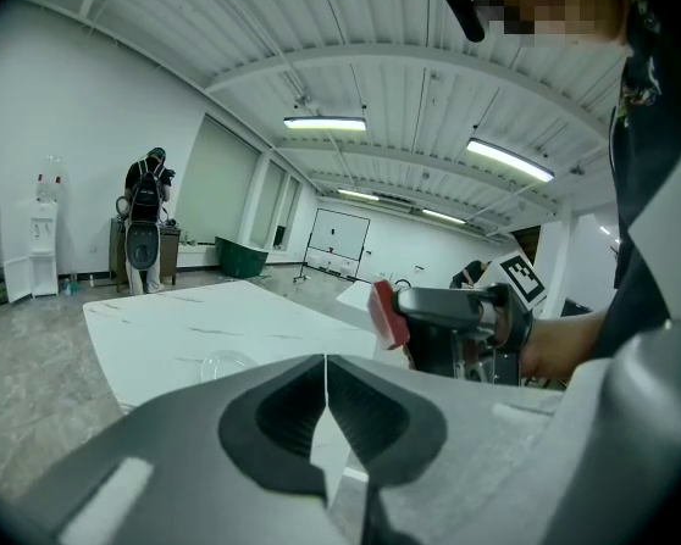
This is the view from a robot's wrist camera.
Query: I need to know which of the plate @ (x=222, y=363) and the point at (x=327, y=194) is farther from the camera. Answer in a sentence.
Result: Depth comparison of the plate @ (x=222, y=363) and the point at (x=327, y=194): the farther is the point at (x=327, y=194).
Query: Camera distance of the point at (x=487, y=177) (feet)? Answer in a sentence.
Result: The estimated depth of the point at (x=487, y=177) from the camera is 8.0 feet.
Query: Which sits further from the lens, the point at (x=461, y=231) or the point at (x=214, y=124)? Answer in a sentence.
Result: Between the point at (x=214, y=124) and the point at (x=461, y=231), the greater distance from the camera belongs to the point at (x=461, y=231).
Query: distance camera the point at (x=298, y=182)
In feet, please. Answer in a sentence.
Result: Seen from the camera, the point at (x=298, y=182) lies at a depth of 15.3 feet.
